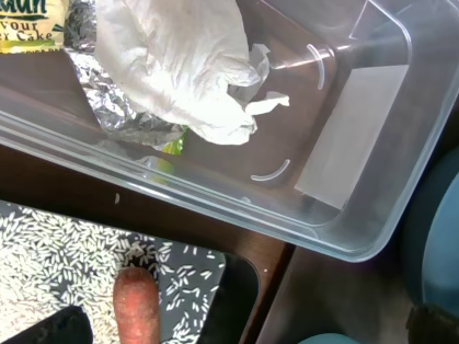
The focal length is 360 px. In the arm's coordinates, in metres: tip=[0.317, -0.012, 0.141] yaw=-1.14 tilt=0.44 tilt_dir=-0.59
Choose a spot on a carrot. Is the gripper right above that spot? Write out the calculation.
Carrot: pixel (136, 291)
Going straight down, the gripper lands at: (159, 199)
Error right in the image ≈ -0.020 m
Error up in the image ≈ -0.048 m
Image right, in the arm's axes = (cos(yaw), sin(yaw)) = (cos(-1.14), sin(-1.14)) = (0.418, -0.909)
Image up, in the arm's axes = (-sin(yaw), cos(yaw)) = (0.909, 0.418)
Move = error right × image right + error up × image up = -0.020 × (0.418, -0.909) + (-0.048) × (0.909, 0.418) = (-0.052, -0.002) m
New position = tip + move = (0.317, -0.012) + (-0.052, -0.002) = (0.265, -0.014) m
Length of the move = √((-0.052)² + (-0.002)²) = 0.052 m
Lined up (within 0.02 m)? 0.052 ≥ 0.02, so no
